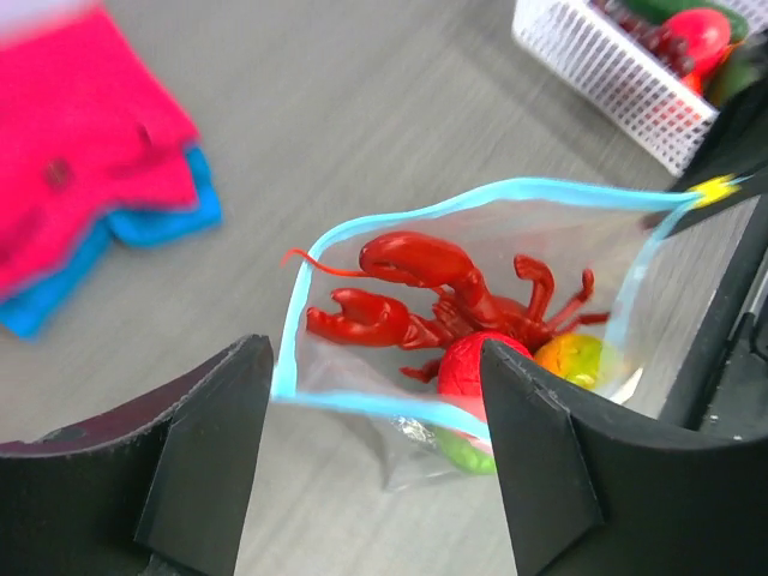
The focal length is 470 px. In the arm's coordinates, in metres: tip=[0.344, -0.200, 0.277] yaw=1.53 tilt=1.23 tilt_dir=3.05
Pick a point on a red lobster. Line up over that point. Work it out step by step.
Red lobster: at (412, 258)
Where the gripper would land: (332, 418)
Error right in the picture: about 0.032 m
Error up in the picture: about 0.069 m
Picture right, in the arm's axes = (cos(yaw), sin(yaw)) = (cos(1.53), sin(1.53)) = (0.041, 0.999)
Picture up, in the arm's axes = (-sin(yaw), cos(yaw)) = (-0.999, 0.041)
Move = error right * picture right + error up * picture up = 0.032 * (0.041, 0.999) + 0.069 * (-0.999, 0.041) = (-0.068, 0.035) m
Target = tip + move = (0.344, -0.200) + (-0.068, 0.035) = (0.276, -0.165) m
Distance to move = sqrt((-0.068)^2 + 0.035^2) = 0.076 m
Lined up before moving (within 0.02 m)? 0.076 >= 0.02, so no
